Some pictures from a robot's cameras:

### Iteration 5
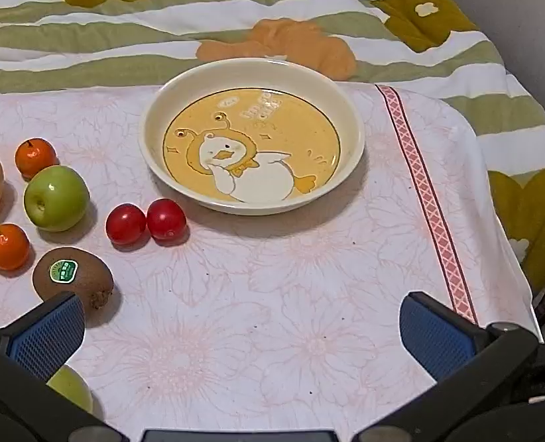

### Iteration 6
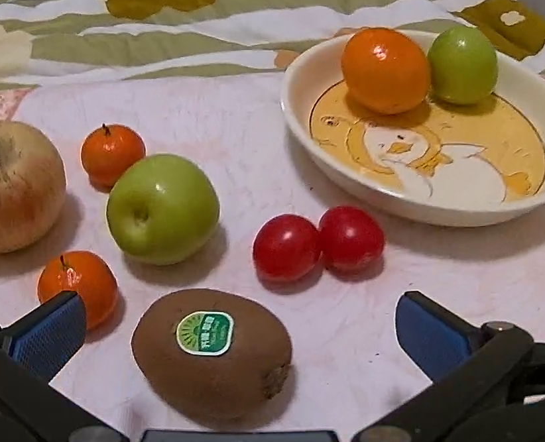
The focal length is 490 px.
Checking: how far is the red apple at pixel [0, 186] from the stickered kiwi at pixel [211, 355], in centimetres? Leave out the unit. 13.1
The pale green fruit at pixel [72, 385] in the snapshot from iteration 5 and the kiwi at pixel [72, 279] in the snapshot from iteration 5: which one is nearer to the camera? pale green fruit
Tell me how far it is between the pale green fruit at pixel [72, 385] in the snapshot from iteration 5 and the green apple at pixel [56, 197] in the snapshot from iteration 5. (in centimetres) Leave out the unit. 15.4
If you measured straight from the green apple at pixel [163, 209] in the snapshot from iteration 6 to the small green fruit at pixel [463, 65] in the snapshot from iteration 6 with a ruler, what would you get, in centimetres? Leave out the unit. 22.5
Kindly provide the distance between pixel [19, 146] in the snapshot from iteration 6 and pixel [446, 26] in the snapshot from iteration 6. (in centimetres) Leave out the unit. 76.2
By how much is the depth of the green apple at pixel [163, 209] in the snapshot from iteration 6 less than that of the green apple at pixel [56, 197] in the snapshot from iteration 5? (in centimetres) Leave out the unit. 13.9
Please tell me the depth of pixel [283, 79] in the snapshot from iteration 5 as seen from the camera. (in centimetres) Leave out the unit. 49.2
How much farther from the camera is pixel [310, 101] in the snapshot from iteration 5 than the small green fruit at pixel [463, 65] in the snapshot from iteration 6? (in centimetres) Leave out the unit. 17.7
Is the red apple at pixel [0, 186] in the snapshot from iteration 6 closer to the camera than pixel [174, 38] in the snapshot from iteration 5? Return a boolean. True
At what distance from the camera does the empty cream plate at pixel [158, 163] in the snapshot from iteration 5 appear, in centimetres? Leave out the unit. 41.2
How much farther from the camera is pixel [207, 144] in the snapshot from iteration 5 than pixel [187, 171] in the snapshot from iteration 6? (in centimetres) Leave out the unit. 22.2
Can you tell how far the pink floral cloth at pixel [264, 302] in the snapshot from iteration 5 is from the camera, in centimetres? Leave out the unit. 36.0
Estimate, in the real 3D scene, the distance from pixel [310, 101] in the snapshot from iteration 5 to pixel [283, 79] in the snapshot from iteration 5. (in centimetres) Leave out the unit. 3.7
